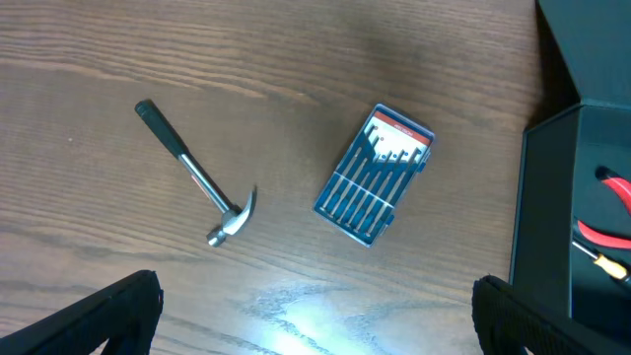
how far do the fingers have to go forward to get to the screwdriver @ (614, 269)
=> Close to 15 cm.
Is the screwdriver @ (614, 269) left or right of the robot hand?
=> Right!
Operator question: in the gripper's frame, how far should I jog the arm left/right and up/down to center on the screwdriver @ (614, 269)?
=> Shift 27 cm to the right and 13 cm down.
